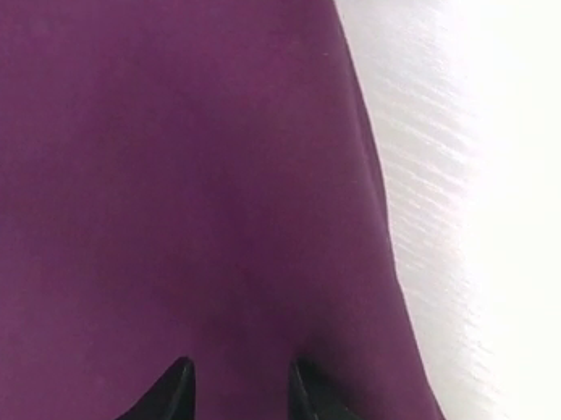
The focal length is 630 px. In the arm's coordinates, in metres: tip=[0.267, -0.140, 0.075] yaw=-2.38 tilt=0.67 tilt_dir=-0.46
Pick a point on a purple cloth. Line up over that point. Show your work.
Purple cloth: pixel (46, 151)
Going straight down, the gripper lands at: (245, 374)
Error right in the picture ≈ -0.051 m
Error up in the picture ≈ 0.053 m
Picture right, in the arm's axes = (cos(yaw), sin(yaw)) = (cos(-2.38), sin(-2.38)) = (-0.724, -0.690)
Picture up, in the arm's axes = (-sin(yaw), cos(yaw)) = (0.690, -0.724)
Move = error right × picture right + error up × picture up = -0.051 × (-0.724, -0.690) + 0.053 × (0.690, -0.724) = (0.073, -0.003) m
New position = tip + move = (0.267, -0.140) + (0.073, -0.003) = (0.340, -0.143) m
Distance to move = √(0.073² + (-0.003)²) = 0.073 m
Lined up to begin with (within 0.02 m)? 0.073 ≥ 0.02, so no
